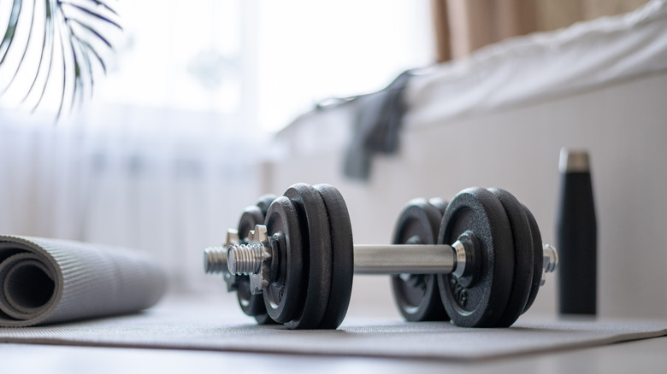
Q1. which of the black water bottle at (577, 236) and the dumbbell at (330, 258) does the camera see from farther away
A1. the black water bottle

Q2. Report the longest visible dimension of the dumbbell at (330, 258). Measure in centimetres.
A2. 40.1 centimetres

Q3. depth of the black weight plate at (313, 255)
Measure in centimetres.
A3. 117.9 centimetres

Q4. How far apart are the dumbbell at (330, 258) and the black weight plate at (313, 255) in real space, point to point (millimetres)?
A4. 19 millimetres

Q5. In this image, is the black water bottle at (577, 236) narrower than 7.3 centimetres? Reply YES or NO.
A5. YES

